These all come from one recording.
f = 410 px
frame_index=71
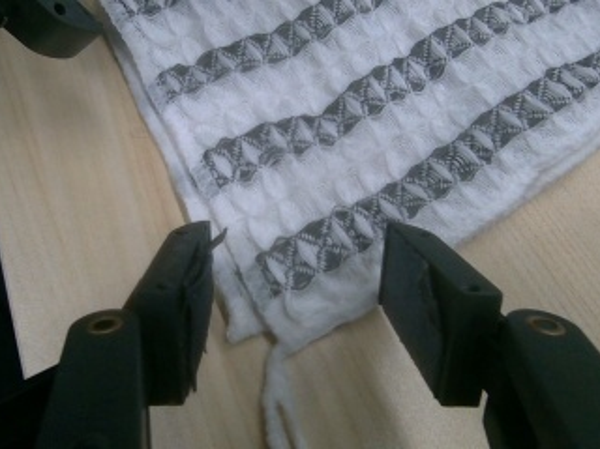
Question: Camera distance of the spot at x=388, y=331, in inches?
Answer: 4.5

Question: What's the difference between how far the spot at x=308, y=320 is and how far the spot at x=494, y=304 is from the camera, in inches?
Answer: 1.7

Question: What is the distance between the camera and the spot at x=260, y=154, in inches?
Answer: 5.0

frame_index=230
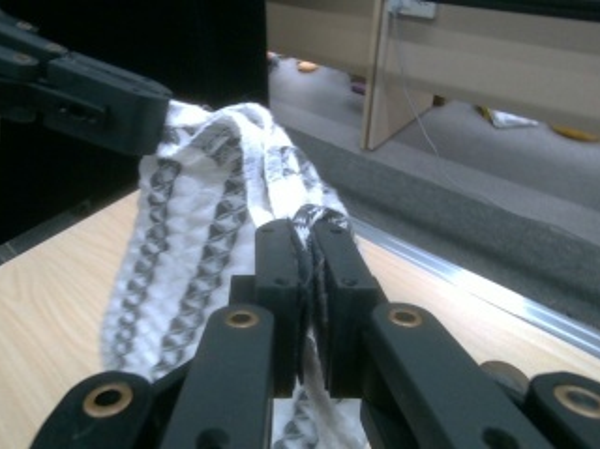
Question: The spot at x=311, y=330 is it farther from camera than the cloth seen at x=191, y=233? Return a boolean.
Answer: False

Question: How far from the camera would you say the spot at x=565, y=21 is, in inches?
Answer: 48.5

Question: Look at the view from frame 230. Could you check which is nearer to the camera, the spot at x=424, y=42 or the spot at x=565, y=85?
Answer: spot at x=565, y=85

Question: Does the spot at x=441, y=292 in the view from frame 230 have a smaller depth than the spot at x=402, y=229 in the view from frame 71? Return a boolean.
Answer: False

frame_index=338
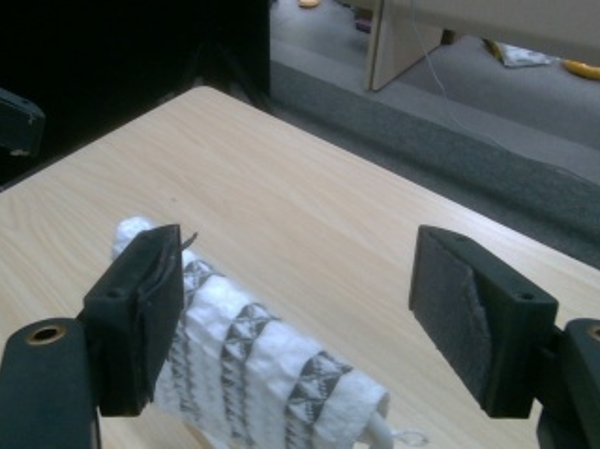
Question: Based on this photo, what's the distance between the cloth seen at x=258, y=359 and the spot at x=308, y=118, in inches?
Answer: 63.6

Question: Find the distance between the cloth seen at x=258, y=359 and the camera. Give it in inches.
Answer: 6.0

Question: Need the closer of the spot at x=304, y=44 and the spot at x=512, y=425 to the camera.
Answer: spot at x=512, y=425

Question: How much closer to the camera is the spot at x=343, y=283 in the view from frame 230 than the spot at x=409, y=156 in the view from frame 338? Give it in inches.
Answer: 56.5

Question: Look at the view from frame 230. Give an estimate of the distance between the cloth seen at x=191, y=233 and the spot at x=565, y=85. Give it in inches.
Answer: 58.7

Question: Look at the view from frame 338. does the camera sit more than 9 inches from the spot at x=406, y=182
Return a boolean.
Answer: True

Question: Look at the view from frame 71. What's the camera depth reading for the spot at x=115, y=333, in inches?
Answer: 2.4

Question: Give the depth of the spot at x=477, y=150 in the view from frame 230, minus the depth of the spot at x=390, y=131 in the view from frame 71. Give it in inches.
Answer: 68.0

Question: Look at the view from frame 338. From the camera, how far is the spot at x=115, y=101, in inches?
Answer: 51.4

